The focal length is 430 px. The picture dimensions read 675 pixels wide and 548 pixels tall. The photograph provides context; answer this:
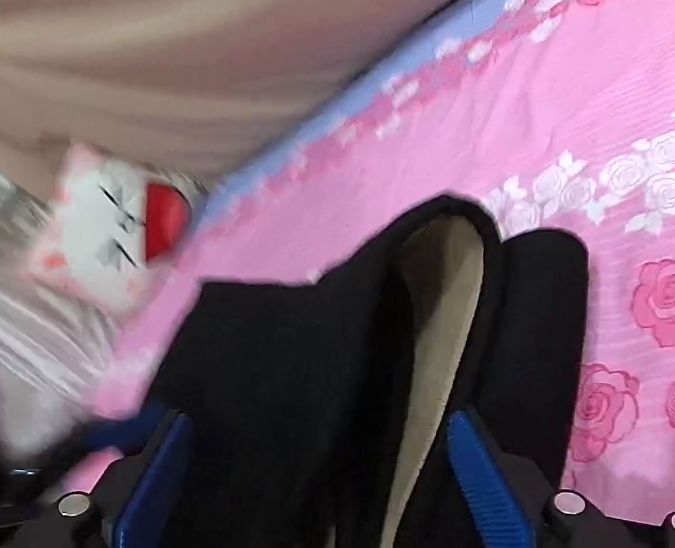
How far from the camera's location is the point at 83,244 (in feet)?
2.812

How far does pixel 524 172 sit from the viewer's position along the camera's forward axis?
0.228 m

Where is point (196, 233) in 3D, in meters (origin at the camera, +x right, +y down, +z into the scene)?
(-0.283, -0.084, 0.841)

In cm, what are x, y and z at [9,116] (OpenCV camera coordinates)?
(-76.4, -39.1, 75.7)

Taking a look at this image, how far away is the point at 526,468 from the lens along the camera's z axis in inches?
3.12

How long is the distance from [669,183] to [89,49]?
2.509 ft

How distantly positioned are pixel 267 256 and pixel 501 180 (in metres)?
0.276

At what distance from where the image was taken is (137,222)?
2.899 feet

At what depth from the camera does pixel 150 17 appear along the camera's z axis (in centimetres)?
50.6

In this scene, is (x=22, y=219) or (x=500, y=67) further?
(x=22, y=219)

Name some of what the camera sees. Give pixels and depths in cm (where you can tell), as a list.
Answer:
- white plush (107, 235): 86.3 cm
- pants (368, 396)

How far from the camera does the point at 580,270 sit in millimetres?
147

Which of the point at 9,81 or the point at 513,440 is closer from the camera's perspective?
the point at 513,440

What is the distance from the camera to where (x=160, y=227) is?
3.008ft

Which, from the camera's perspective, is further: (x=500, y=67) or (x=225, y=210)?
(x=225, y=210)

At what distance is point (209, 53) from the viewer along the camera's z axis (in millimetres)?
568

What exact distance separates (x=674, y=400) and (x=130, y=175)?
1.010 m

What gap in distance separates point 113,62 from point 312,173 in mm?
423
